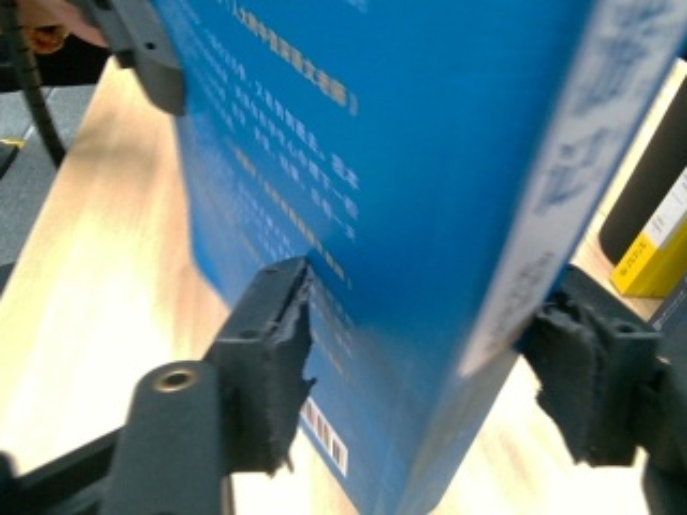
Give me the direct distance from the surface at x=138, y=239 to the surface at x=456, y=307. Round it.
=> 24 centimetres.
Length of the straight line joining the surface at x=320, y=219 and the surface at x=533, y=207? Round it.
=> 4 centimetres.
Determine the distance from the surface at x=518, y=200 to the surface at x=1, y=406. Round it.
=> 22 centimetres.
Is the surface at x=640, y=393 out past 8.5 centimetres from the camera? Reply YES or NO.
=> NO.
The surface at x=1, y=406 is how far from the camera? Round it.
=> 20 centimetres.
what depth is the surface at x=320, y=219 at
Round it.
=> 9 centimetres.
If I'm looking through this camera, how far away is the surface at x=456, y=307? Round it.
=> 7 centimetres.
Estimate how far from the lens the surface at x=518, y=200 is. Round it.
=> 7 centimetres.
